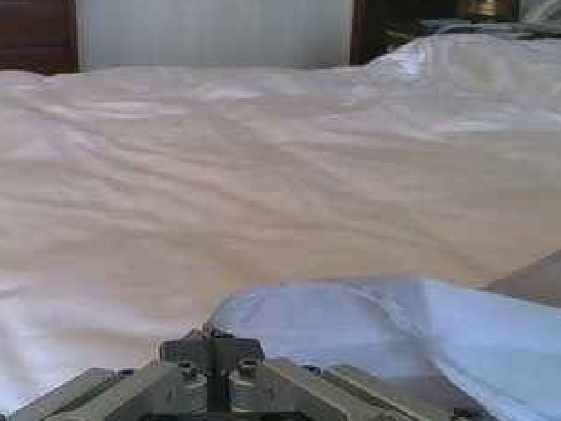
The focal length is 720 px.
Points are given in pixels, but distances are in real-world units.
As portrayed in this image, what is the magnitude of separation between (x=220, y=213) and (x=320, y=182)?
161mm

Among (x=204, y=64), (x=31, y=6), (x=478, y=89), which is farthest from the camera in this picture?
(x=204, y=64)

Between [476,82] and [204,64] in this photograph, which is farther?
[204,64]

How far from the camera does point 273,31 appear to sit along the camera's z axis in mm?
3780

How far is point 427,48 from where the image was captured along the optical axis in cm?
181.7

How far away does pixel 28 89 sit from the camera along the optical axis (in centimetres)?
134.5

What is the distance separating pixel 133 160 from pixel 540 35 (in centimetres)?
176.3

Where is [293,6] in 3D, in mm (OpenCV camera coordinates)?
(62, -1076, 3782)

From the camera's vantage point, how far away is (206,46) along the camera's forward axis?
3645 millimetres

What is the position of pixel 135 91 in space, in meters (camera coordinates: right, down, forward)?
(-0.283, -0.233, 1.370)

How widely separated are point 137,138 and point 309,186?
0.318 meters

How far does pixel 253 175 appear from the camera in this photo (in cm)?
89.8

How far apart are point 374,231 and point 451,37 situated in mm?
1152

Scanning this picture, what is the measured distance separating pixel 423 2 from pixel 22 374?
3613 mm

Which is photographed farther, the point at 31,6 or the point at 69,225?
the point at 31,6

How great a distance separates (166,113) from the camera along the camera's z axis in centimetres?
120.2

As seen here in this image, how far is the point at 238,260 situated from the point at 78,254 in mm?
148

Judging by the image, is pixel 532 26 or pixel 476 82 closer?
pixel 476 82

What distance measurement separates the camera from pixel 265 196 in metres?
0.835

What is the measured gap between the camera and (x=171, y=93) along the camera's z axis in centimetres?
136.6

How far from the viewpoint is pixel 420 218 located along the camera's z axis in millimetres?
803

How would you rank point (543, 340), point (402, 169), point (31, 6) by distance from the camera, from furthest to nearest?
1. point (31, 6)
2. point (402, 169)
3. point (543, 340)

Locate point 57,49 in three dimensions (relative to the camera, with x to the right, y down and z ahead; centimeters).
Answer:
(-91.9, -66.6, 284.1)
